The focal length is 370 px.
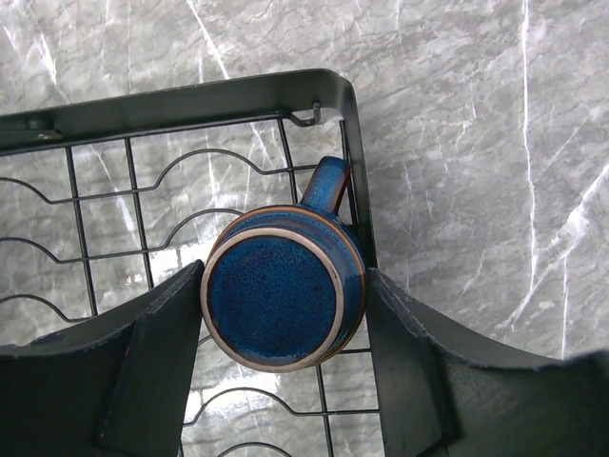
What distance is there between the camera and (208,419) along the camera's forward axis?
24.1cm

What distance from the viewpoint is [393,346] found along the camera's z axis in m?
0.102

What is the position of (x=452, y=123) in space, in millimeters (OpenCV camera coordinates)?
(92, -67, 229)

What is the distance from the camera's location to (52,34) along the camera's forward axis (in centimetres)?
23.9

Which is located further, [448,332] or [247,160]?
[247,160]

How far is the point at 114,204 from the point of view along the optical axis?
0.790 feet

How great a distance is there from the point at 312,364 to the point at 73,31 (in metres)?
0.257

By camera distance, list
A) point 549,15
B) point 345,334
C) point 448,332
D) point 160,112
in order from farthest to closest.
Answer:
point 549,15 > point 160,112 > point 345,334 > point 448,332

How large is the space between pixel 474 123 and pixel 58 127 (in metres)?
0.235

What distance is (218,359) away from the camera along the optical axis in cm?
24.0

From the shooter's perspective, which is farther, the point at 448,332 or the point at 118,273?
the point at 118,273

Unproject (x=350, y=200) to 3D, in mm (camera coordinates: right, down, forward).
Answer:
(28, -18, 221)

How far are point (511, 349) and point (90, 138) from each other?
229mm

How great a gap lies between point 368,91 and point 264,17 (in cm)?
8.1

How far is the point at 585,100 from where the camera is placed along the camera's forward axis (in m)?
0.225

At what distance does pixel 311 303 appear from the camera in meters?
0.121

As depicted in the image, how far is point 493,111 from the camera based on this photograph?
0.228 metres
